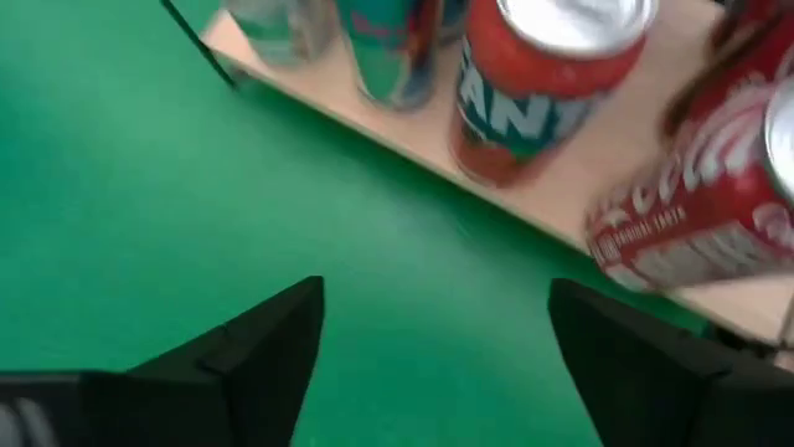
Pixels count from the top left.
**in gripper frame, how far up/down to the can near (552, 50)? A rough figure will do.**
6 centimeters up

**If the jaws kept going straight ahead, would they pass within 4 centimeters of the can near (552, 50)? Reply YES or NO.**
NO

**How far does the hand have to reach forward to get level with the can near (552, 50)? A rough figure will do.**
4 centimeters

